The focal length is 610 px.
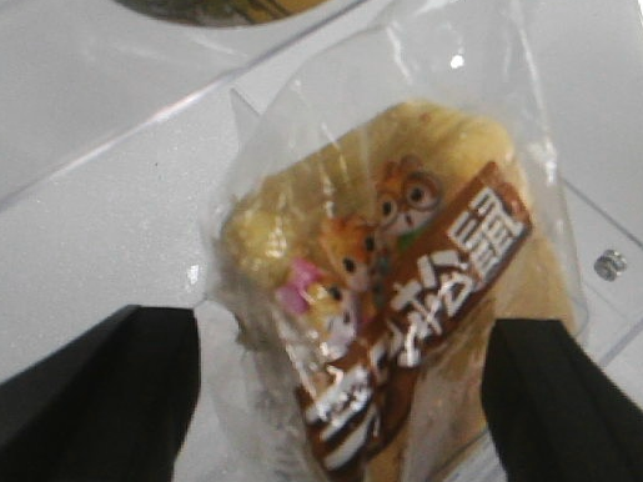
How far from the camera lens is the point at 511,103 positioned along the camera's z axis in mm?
356

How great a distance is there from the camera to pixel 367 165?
4.83 inches

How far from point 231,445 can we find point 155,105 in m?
0.194

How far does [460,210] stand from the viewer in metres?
0.114

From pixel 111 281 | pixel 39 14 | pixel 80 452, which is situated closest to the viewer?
pixel 80 452

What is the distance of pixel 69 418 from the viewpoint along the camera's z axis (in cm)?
8.3

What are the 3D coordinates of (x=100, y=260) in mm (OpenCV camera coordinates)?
(-108, 9, 308)

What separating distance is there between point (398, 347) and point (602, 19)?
363 millimetres

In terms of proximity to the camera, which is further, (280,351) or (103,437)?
(280,351)

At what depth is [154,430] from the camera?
8.8 centimetres

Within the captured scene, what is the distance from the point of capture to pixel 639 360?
283 millimetres

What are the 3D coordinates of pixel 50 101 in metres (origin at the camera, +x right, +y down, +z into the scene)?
(-0.154, -0.079, 0.355)

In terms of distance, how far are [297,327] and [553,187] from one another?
0.845ft

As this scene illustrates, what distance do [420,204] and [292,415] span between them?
4.7cm

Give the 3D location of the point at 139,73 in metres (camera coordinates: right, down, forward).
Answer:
(-0.108, -0.100, 0.365)

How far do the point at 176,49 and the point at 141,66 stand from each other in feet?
0.078

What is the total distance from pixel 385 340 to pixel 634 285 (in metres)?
0.239

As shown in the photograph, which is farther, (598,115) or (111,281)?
(598,115)

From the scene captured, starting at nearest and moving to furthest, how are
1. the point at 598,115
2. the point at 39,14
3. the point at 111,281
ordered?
the point at 111,281 < the point at 598,115 < the point at 39,14

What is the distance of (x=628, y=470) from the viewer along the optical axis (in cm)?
7.5

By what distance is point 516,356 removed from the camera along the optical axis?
0.325 feet

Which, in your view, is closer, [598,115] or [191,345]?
[191,345]

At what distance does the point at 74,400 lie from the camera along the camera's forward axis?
85 millimetres
